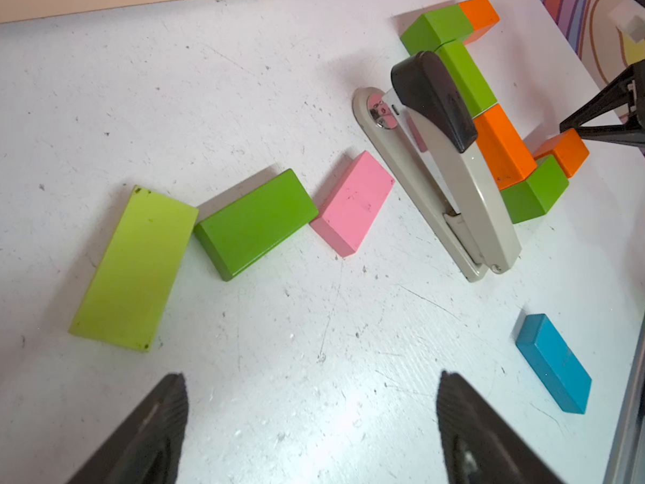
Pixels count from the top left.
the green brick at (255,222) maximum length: 2.3 inches.
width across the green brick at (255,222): 1.1 inches.
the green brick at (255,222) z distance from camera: 7.0 inches.
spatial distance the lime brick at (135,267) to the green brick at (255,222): 2.2 inches.
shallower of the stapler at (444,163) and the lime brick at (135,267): The lime brick.
